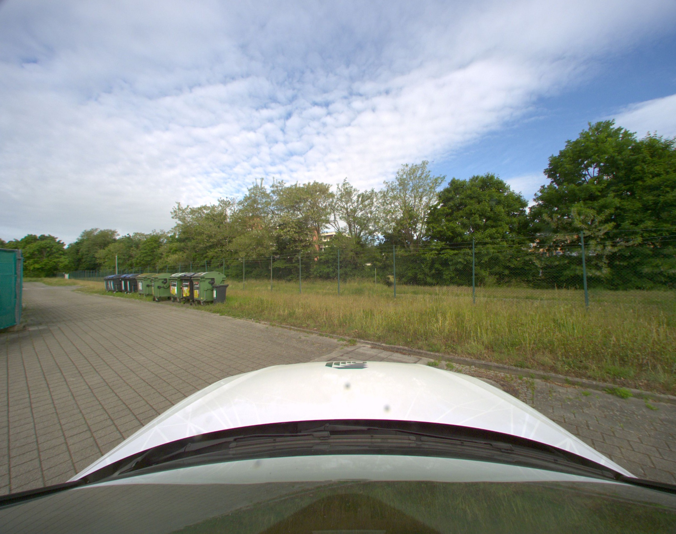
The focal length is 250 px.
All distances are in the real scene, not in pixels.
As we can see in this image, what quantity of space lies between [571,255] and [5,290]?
30.1 metres

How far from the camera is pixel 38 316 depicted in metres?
8.87

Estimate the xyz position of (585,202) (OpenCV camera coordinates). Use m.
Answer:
(15.98, -4.10, 16.68)

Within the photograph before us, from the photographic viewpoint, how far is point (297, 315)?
741cm

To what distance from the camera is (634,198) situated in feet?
51.1

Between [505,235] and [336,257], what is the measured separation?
51.8ft

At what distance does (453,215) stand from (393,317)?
2229cm

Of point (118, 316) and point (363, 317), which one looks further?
point (118, 316)

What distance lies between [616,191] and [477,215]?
797 centimetres

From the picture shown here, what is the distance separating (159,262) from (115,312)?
192 feet

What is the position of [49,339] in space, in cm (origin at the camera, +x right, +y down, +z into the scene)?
(-653, 162, 563)

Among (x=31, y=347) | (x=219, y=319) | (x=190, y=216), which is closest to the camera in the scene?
(x=31, y=347)

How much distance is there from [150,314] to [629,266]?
83.9 feet

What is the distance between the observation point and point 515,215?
20275 mm

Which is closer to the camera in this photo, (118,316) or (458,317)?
(458,317)

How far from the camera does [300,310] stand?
7.57 meters

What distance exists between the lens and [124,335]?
589cm

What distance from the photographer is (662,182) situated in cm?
1408

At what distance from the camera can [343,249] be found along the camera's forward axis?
94.8ft

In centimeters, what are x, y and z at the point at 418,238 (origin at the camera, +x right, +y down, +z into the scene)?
(730, -261, 2444)

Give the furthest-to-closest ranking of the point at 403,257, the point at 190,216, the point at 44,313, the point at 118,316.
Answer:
the point at 190,216, the point at 403,257, the point at 44,313, the point at 118,316

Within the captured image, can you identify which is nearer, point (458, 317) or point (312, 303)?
point (458, 317)

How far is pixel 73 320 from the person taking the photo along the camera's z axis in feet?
25.6
